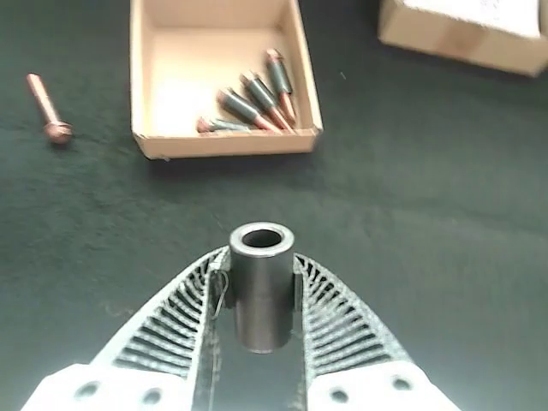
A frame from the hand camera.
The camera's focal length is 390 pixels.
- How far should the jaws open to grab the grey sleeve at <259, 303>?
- 2.1 centimeters or so.
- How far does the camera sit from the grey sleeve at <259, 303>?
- Its depth is about 12.1 centimeters.
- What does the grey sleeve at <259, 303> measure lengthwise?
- Somewhere around 4.3 centimeters.
